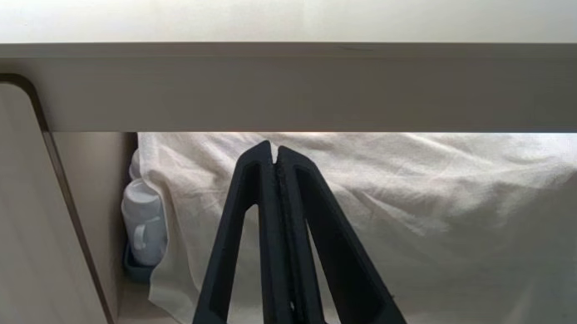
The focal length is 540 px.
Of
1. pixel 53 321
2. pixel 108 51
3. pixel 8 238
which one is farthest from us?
pixel 53 321

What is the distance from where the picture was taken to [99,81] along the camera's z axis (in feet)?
1.58

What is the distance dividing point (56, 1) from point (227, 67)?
0.615ft

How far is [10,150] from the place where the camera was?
0.52 m

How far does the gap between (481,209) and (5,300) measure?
0.68 metres

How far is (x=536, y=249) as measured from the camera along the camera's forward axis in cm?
81.8

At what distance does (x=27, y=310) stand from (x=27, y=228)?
19.1cm

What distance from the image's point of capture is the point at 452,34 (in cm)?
48.4

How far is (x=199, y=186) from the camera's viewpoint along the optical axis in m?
0.78

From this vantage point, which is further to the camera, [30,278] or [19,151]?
[30,278]

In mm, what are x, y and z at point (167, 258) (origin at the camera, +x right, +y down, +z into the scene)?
(-185, 146, 800)

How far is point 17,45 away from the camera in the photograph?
1.462 feet

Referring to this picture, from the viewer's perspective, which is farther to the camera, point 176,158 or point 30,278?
point 176,158

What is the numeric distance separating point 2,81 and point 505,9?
462 millimetres

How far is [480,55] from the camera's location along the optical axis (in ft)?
1.59

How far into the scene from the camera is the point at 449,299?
33.31 inches

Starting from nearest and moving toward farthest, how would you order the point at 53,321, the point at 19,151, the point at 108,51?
the point at 108,51 → the point at 19,151 → the point at 53,321

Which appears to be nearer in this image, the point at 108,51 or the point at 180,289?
the point at 108,51

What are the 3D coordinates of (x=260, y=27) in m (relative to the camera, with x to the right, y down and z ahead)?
(-0.026, -0.119, 0.481)

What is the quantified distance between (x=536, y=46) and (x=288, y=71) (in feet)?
0.68

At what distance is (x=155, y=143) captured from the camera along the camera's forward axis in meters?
0.80

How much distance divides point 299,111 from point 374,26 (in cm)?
10.0

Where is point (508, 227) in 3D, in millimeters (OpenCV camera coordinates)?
(311, 94, 808)
